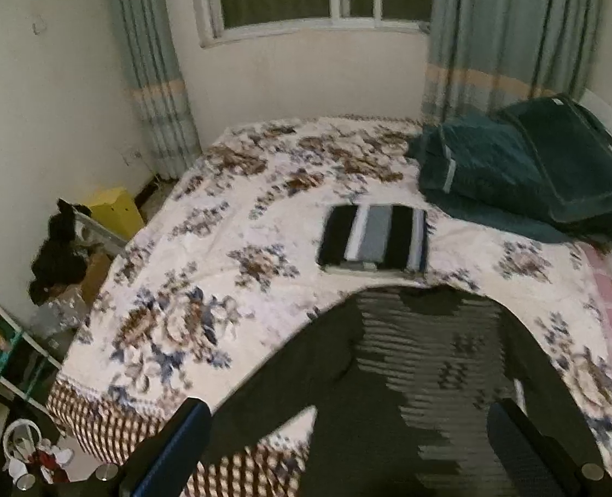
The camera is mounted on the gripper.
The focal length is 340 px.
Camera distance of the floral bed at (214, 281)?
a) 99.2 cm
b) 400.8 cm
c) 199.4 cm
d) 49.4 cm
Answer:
a
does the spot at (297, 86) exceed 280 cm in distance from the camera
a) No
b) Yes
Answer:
a
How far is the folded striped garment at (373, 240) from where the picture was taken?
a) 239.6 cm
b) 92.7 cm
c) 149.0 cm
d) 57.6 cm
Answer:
b
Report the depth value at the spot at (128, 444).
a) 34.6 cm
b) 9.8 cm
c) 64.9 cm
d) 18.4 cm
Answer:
c
